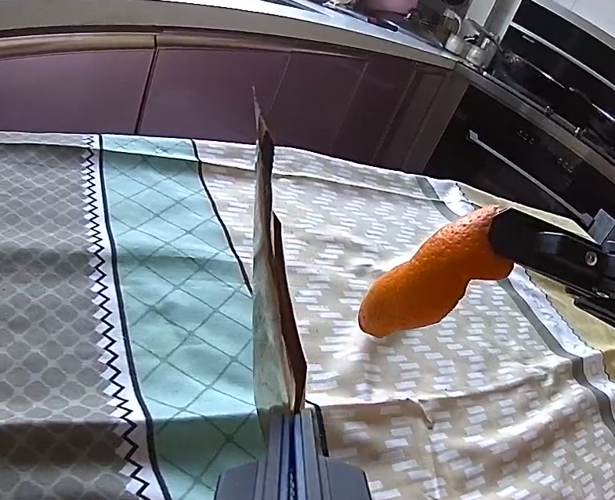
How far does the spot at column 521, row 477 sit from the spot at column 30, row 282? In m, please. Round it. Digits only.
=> 0.31
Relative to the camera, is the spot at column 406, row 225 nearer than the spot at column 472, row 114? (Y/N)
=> Y.
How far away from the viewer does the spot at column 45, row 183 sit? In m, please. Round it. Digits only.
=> 0.30
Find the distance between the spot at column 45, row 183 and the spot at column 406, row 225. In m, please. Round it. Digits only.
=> 0.33
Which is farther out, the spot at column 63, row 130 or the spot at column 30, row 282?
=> spot at column 63, row 130
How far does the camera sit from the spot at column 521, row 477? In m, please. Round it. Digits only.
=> 0.25
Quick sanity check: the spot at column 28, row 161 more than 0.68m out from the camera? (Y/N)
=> N.
